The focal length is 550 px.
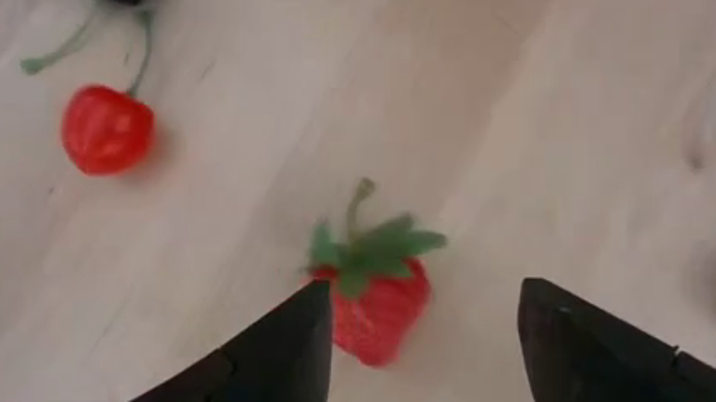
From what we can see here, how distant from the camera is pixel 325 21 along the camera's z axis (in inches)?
6.75

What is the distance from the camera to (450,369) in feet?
0.524

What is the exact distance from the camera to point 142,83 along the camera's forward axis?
16.7 cm

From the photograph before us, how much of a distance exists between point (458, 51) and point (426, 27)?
1.3cm

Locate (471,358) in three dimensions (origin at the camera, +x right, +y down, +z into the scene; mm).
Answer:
(34, 47, 160)

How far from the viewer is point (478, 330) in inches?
6.36

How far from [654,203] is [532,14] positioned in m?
0.071

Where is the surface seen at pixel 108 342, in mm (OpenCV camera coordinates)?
(-72, 41, 157)

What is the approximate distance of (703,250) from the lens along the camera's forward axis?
167 mm

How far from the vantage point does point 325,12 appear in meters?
0.172

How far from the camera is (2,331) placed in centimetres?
15.7

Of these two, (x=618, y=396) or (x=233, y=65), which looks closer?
(x=618, y=396)

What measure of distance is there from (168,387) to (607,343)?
0.057 m

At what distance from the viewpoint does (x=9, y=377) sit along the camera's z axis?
15.5 centimetres

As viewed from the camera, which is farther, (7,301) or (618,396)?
(7,301)

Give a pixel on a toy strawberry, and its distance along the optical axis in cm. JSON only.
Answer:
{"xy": [374, 296], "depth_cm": 13.1}

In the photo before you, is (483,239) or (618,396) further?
(483,239)

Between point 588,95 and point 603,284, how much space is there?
0.059 m
